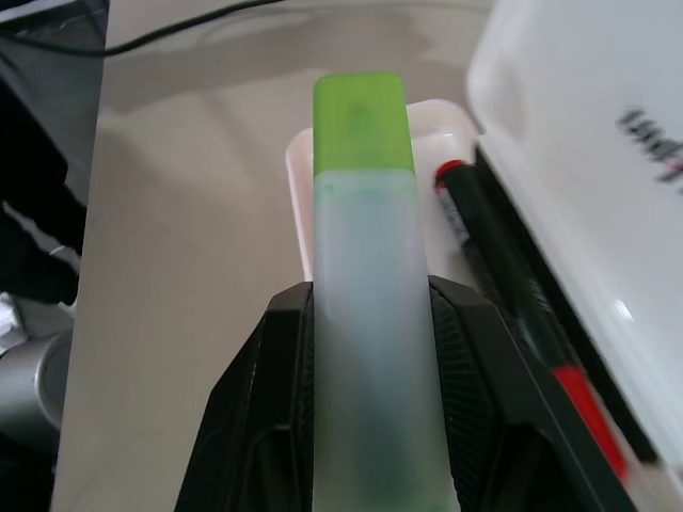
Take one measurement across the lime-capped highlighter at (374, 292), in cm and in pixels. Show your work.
Real span ≈ 2.4 cm
Endpoints: (315, 292), (428, 292)
Span in the image = 428 − 315 = 113 px
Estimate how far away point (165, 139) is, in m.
0.25
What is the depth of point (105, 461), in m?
0.15
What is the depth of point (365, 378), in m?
0.08
